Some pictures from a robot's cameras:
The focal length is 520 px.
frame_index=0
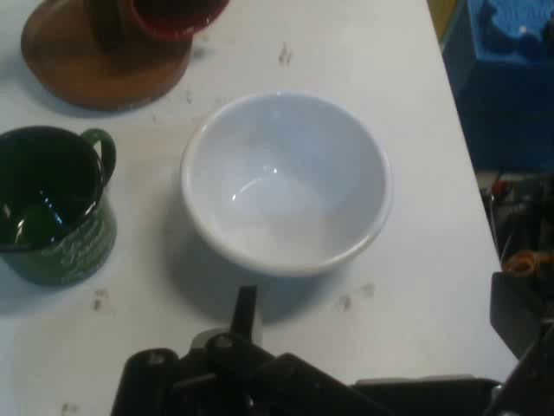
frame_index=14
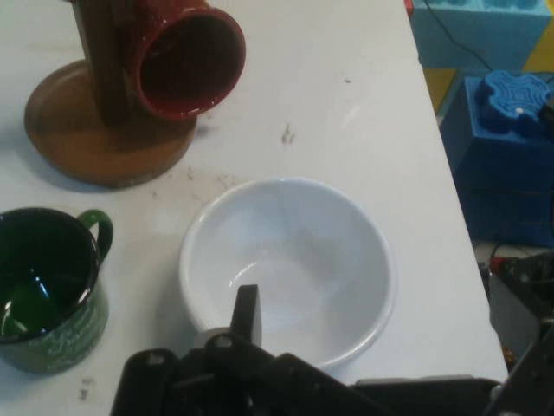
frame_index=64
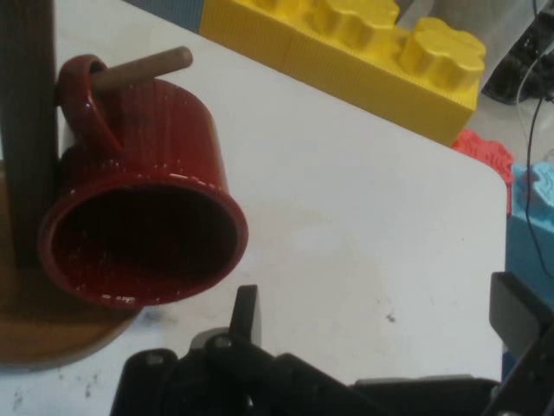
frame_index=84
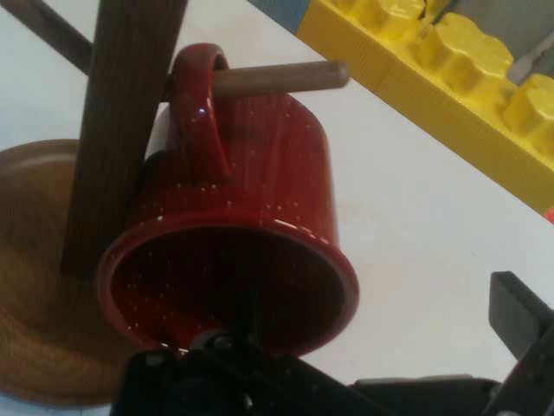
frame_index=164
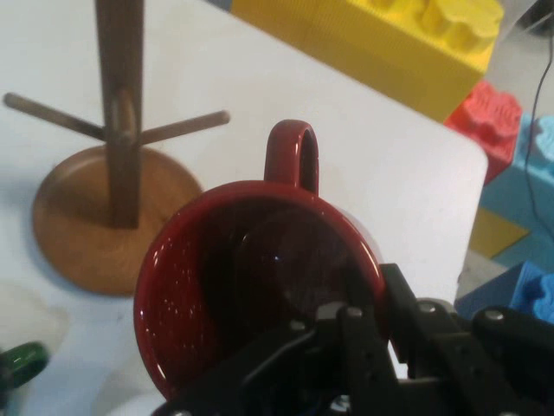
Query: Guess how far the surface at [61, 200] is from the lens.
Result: That's 18.1 inches.
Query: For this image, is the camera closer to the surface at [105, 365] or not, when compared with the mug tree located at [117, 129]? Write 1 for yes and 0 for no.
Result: 0
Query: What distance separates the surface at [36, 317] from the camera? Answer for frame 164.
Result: About 16.6 inches from the camera.
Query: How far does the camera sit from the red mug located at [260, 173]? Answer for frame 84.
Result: The depth is 7.6 inches.
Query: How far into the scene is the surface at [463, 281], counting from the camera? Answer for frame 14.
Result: 17.1 inches, roughly.
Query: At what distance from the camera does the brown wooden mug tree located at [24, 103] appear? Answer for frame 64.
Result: I'd say 9.0 inches.
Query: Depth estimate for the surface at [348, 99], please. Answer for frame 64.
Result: I'd say 33.1 inches.
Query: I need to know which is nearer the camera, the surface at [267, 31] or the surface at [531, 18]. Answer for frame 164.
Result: The closer one is the surface at [267, 31].
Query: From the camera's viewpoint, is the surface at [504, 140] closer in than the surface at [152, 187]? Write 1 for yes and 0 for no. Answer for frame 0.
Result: 0
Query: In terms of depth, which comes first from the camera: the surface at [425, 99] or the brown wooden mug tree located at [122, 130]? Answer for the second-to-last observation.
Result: Pretty sure it's the brown wooden mug tree located at [122, 130].
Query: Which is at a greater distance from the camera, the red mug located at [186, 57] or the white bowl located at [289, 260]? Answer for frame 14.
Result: The red mug is further.
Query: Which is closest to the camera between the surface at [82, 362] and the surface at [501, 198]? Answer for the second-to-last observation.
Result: The surface at [82, 362] is the nearer one.
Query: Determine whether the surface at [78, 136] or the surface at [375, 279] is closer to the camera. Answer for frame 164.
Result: That's the surface at [375, 279].
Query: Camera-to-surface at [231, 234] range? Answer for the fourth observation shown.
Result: 10.1 inches, roughly.
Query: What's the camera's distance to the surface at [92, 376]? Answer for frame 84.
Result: 9.4 inches from the camera.
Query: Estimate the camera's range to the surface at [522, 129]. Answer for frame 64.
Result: About 66.5 inches.
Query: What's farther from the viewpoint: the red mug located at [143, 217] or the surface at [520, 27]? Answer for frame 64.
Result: Looks like the surface at [520, 27].
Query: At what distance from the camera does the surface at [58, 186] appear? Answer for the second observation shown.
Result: Approximately 17.6 inches.
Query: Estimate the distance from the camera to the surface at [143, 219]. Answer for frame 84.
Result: 7.0 inches, roughly.
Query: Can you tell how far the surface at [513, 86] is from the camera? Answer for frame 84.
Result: The camera is 31.9 inches from the surface at [513, 86].
